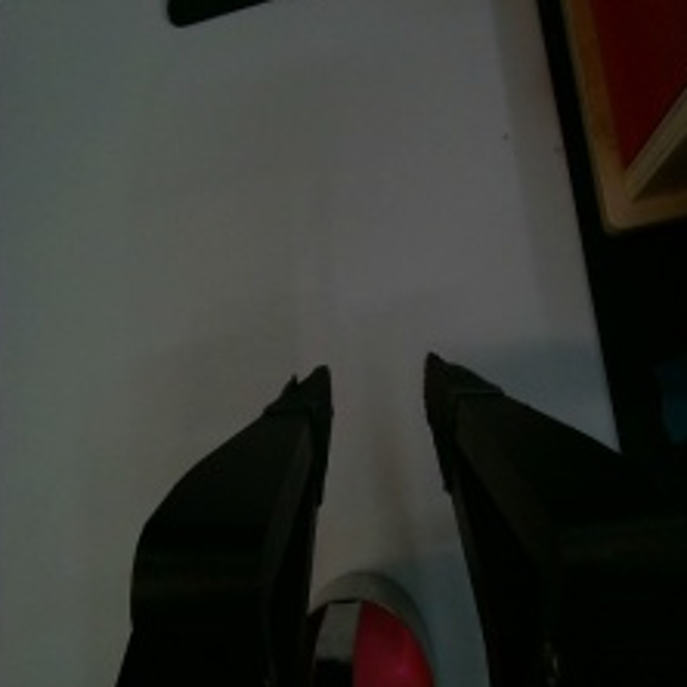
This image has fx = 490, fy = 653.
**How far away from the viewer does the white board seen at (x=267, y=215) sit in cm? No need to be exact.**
22 centimetres

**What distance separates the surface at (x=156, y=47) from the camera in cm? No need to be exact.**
23 centimetres

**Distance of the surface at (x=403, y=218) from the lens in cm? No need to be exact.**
21 centimetres

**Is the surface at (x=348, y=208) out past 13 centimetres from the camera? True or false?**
true

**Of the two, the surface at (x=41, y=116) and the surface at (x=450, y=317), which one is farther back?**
the surface at (x=41, y=116)

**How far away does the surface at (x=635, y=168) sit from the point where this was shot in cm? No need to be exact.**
18 centimetres

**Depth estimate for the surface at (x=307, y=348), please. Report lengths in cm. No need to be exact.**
21 centimetres

